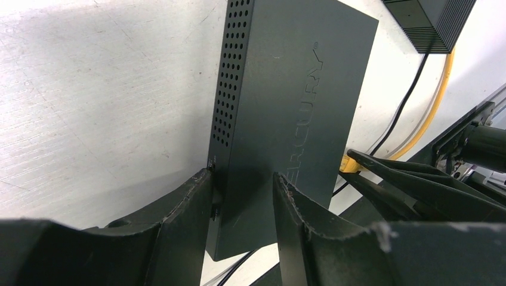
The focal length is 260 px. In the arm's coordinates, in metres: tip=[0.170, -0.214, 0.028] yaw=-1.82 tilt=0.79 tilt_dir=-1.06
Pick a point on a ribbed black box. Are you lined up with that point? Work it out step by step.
Ribbed black box: at (431, 20)
Going straight down, the gripper lands at: (242, 175)
Error right in the picture ≈ 0.171 m
Error up in the picture ≈ 0.090 m
Picture right, in the arm's axes = (cos(yaw), sin(yaw)) = (cos(-1.82), sin(-1.82)) = (-0.247, -0.969)
Picture up, in the arm's axes = (-sin(yaw), cos(yaw)) = (0.969, -0.247)
Move = error right × picture right + error up × picture up = 0.171 × (-0.247, -0.969) + 0.090 × (0.969, -0.247) = (0.045, -0.188) m
New position = tip + move = (0.170, -0.214) + (0.045, -0.188) = (0.215, -0.402) m
Length of the move = √(0.045² + (-0.188)²) = 0.193 m
Lined up (within 0.02 m)? 0.193 ≥ 0.02, so no
